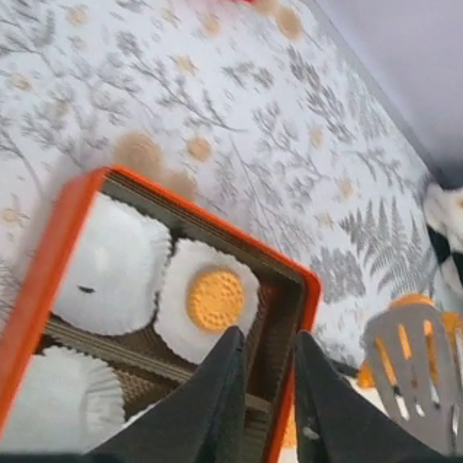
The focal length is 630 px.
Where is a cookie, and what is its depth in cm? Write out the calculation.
Pixel: (215, 291)
Edges: (187, 300), (243, 300)
Apparent span = 243 - 187 = 56 px
Actual span ≈ 4.5 cm
Depth = focal length · actual span / apparent span = 630 · 4.5 / 56 = 50.6 cm
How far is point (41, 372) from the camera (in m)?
0.388
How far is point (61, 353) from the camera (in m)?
0.391
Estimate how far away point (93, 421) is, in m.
0.412
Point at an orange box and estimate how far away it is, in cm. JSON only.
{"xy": [151, 370], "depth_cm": 42.5}
